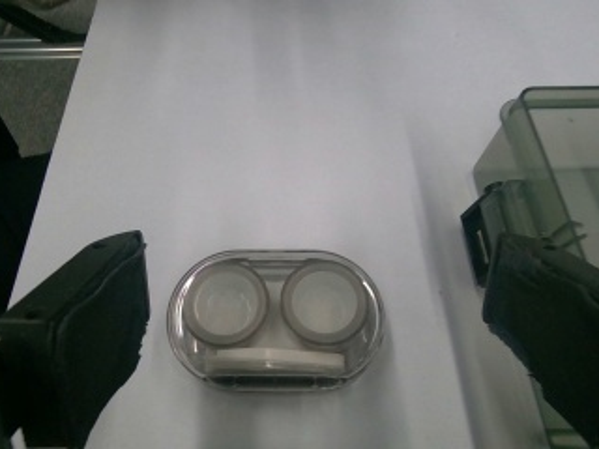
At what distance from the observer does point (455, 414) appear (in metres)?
0.126

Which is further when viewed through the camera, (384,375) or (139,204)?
(139,204)

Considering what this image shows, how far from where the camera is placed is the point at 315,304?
0.122 m

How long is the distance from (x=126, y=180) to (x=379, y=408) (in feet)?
0.408

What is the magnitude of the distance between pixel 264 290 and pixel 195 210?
50 mm

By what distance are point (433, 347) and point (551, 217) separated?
2.09 inches

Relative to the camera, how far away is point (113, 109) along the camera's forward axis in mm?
176

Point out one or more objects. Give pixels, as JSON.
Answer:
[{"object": "small clear oval case", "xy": [276, 318]}]

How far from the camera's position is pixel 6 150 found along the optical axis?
417 millimetres

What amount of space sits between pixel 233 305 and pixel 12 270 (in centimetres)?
17.4

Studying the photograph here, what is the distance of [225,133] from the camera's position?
171mm

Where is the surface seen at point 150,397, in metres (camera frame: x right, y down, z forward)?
(-0.047, 0.054, 0.125)

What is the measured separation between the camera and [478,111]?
7.07 inches

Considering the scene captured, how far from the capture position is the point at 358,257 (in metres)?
0.148

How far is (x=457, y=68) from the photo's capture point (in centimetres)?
19.1

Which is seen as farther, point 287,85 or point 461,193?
point 287,85

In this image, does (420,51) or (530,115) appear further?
(420,51)

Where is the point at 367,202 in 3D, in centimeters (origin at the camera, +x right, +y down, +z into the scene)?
(2.6, -0.8, 15.8)
